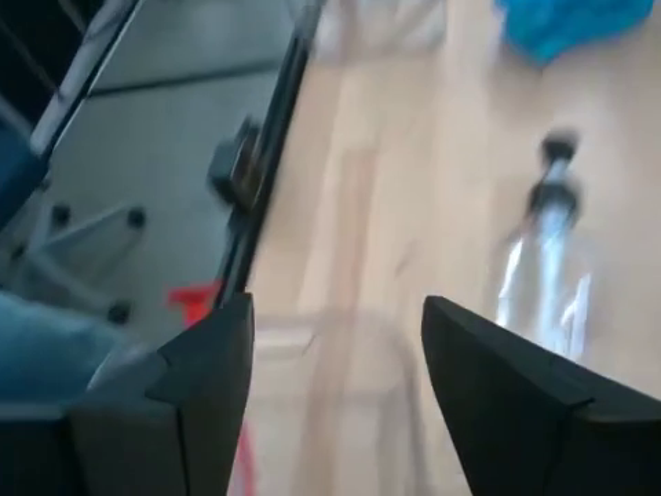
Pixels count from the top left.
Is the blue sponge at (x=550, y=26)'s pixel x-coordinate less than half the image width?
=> No
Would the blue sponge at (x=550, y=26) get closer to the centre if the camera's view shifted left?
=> No
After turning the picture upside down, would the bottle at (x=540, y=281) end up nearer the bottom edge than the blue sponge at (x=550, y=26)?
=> No
